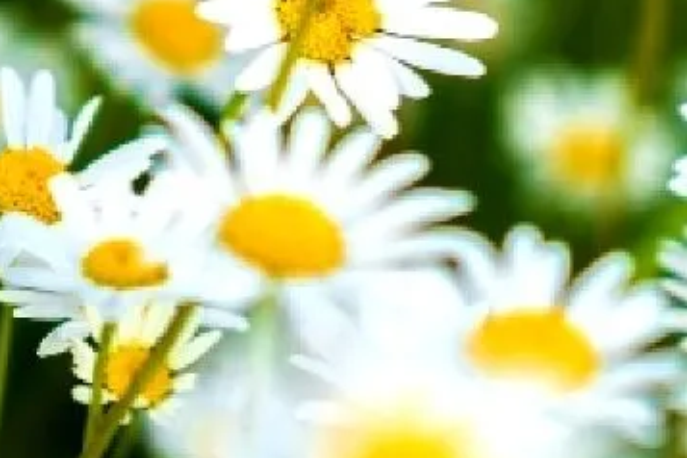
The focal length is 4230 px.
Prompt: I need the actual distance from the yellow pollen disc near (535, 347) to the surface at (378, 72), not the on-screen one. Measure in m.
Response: about 0.033 metres

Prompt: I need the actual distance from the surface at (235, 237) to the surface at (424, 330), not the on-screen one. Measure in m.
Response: about 0.020 metres

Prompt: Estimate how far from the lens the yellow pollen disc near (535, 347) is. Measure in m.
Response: about 0.410 metres

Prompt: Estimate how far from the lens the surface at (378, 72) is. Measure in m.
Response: about 0.399 metres

